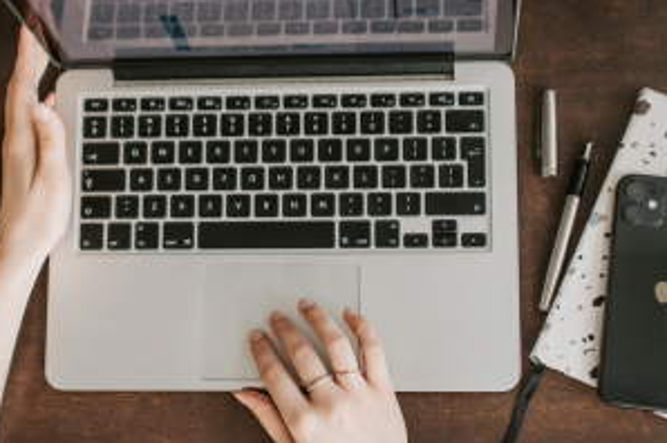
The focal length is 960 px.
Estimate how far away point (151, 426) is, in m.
0.620
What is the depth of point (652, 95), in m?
0.631
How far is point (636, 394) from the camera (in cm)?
59.1
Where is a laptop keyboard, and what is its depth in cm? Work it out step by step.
Location: (283, 173)
Edges: (77, 177), (484, 168)
Span in the image = √((484 − 77)² + (177 − 168)²) = 407 px
Physical span ≈ 26.9 cm
Depth = focal length × physical span ÷ span in the image = 960 × 26.9 ÷ 407 = 63.4 cm
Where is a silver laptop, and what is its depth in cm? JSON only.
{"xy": [280, 142], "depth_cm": 63.4}
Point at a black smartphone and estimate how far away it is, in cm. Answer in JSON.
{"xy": [665, 294], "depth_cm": 60.0}
